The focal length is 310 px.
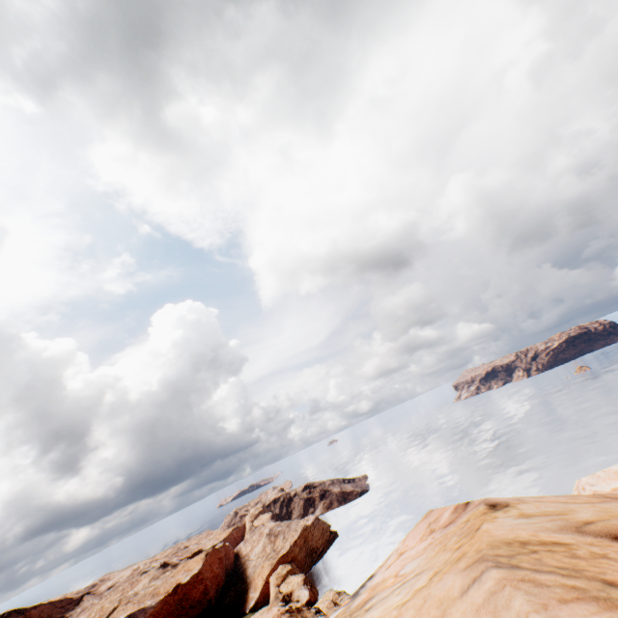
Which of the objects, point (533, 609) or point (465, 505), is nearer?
point (533, 609)

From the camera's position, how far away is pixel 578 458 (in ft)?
198

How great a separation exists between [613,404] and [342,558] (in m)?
78.4

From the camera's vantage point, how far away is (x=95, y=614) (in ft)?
186

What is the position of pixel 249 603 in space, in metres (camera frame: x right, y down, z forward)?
(-11.02, 54.75, 57.34)

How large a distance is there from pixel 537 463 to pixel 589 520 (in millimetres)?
83248

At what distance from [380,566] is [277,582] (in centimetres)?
6497

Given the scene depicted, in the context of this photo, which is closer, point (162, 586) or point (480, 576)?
point (480, 576)

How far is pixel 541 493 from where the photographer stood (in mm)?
54156

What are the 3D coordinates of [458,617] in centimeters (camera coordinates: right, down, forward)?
(132, 272, 273)

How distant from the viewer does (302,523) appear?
73188 mm

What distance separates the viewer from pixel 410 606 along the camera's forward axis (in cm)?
345

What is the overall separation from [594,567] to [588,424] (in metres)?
99.9

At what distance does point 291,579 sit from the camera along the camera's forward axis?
183 feet

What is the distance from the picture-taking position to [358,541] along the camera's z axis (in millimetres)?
68812

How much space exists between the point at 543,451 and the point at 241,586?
7260cm

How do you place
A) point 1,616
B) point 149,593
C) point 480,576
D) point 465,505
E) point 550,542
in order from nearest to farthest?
1. point 480,576
2. point 550,542
3. point 465,505
4. point 149,593
5. point 1,616

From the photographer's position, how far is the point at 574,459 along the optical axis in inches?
2400

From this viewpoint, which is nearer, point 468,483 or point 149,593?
point 149,593

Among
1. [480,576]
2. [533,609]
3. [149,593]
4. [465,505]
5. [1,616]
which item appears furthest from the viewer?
[1,616]

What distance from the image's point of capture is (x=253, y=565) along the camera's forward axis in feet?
225

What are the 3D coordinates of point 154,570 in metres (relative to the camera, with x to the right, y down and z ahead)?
(-36.88, 62.55, 74.00)

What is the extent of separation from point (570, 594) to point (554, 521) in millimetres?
2274
